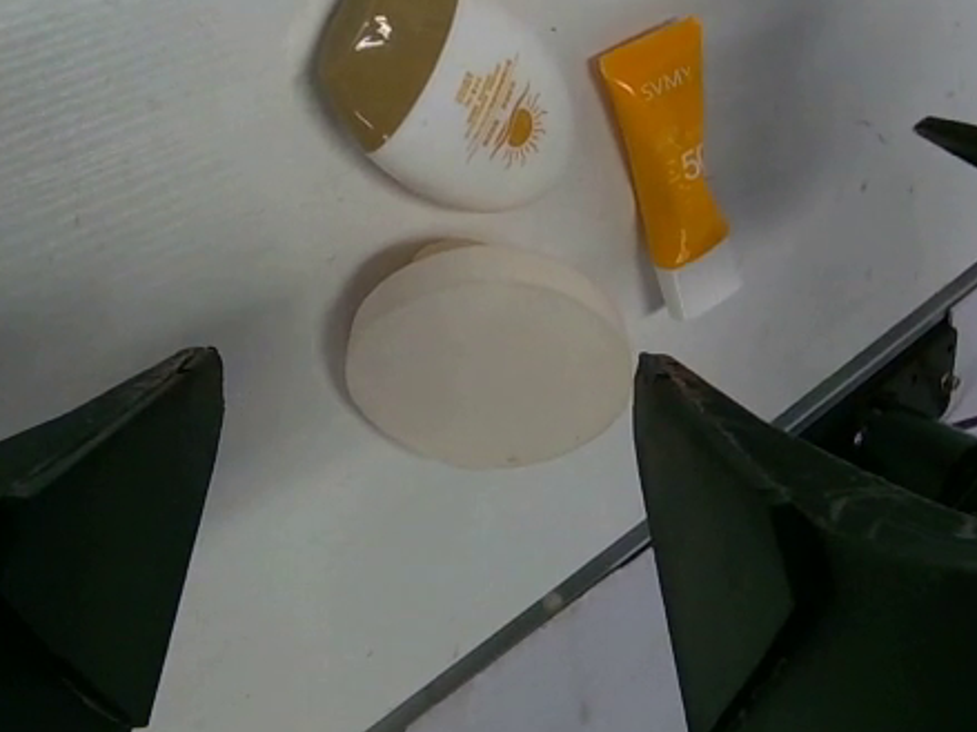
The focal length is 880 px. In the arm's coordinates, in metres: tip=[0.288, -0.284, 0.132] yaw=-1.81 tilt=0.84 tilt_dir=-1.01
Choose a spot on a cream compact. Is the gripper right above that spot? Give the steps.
Cream compact: at (481, 352)
Going straight down, the gripper lands at: (174, 227)
Error right in the picture: about 0.073 m
Error up in the picture: about -0.041 m
Picture right, in the arm's axes = (cos(yaw), sin(yaw)) = (cos(-1.81), sin(-1.81)) = (-0.237, -0.972)
Picture up, in the arm's axes = (-sin(yaw), cos(yaw)) = (0.972, -0.237)
Move = error right * picture right + error up * picture up = 0.073 * (-0.237, -0.972) + (-0.041) * (0.972, -0.237) = (-0.057, -0.061) m
Target = tip + move = (0.288, -0.284) + (-0.057, -0.061) = (0.231, -0.345) m
Length of the move = sqrt((-0.057)^2 + (-0.061)^2) = 0.083 m
Lined up (within 0.02 m)? 0.083 >= 0.02, so no
